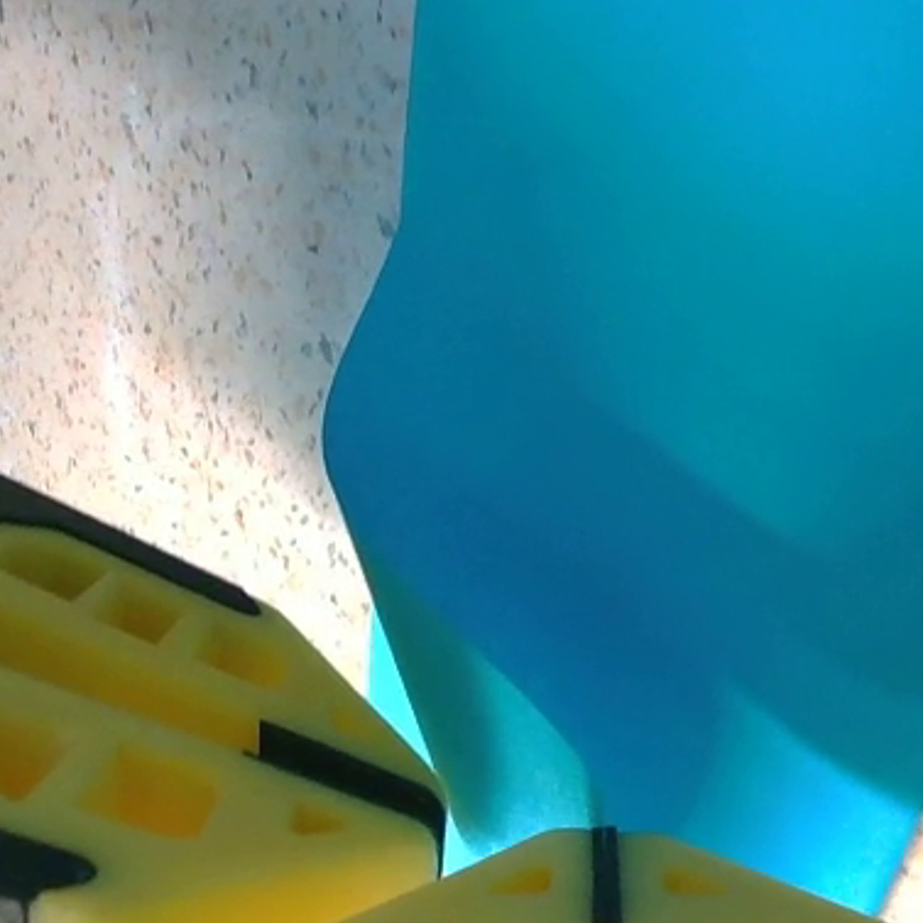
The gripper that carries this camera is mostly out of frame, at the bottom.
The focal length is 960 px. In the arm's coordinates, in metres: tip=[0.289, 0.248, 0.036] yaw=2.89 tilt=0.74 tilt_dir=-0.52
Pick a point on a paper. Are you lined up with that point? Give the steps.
Paper: at (787, 295)
Spot straight below the gripper: (771, 761)
Error right in the image ≈ 0.001 m
Error up in the image ≈ 0.054 m
Image right, in the arm's axes = (cos(yaw), sin(yaw)) = (cos(2.89), sin(2.89)) = (-0.969, 0.249)
Image up, in the arm's axes = (-sin(yaw), cos(yaw)) = (-0.249, -0.969)
Move = error right × image right + error up × image up = 0.001 × (-0.969, 0.249) + 0.054 × (-0.249, -0.969) = (-0.014, -0.052) m
Goal = tip + move = (0.289, 0.248) + (-0.014, -0.052) = (0.275, 0.196) m
Distance to move = √((-0.014)² + (-0.052)²) = 0.054 m
Lined up (within 0.02 m)? 0.054 ≥ 0.02, so no
